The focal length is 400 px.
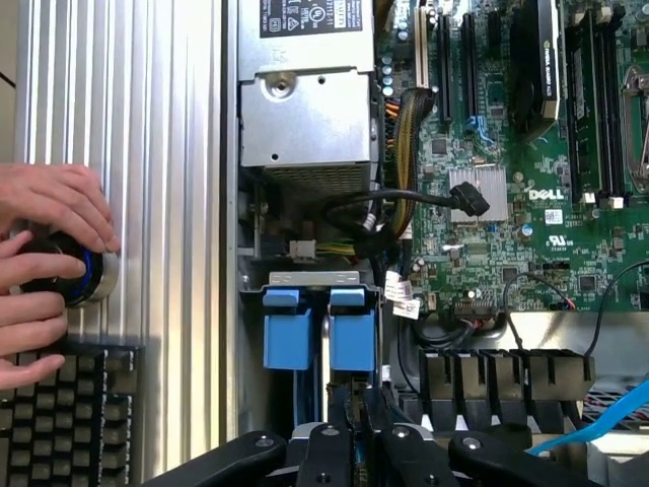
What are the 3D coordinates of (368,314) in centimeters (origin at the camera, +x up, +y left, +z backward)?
(-3.2, -2.2, -19.6)

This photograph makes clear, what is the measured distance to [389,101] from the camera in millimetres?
308

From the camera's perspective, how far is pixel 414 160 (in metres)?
0.252

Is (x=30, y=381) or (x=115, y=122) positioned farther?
(x=115, y=122)

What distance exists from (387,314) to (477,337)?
11.2cm

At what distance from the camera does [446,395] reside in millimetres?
245

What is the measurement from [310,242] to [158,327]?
20.2 centimetres

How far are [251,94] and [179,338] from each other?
0.253 metres

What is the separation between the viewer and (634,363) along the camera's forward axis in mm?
316

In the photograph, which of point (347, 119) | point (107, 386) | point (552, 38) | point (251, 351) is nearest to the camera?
point (347, 119)

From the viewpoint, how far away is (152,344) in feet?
1.211

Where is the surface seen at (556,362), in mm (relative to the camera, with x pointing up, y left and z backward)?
(-70, -141, -240)

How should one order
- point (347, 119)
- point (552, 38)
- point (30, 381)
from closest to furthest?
point (347, 119)
point (552, 38)
point (30, 381)

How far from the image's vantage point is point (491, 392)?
246 mm

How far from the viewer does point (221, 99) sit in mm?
194

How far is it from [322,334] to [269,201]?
79 millimetres

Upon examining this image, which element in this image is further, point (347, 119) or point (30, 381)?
point (30, 381)

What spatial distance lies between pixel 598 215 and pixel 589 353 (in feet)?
0.349

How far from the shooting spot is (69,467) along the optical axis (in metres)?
0.330

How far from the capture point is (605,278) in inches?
12.26

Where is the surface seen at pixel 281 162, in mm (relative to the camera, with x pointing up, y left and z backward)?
(41, 20, -192)

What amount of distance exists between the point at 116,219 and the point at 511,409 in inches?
14.44
